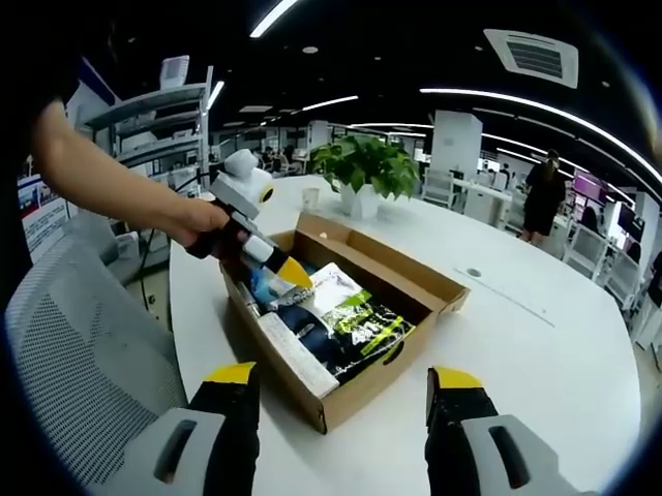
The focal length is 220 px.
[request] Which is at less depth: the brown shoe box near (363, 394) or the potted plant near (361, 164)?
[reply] the brown shoe box
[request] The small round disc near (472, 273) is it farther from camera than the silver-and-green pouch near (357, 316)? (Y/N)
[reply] Y
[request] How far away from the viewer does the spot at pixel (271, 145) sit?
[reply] about 5.547 meters
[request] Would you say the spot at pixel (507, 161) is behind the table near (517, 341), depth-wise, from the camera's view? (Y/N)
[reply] Y
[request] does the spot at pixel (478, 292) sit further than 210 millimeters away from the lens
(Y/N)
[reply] Y
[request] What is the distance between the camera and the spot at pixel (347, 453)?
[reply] about 0.154 meters
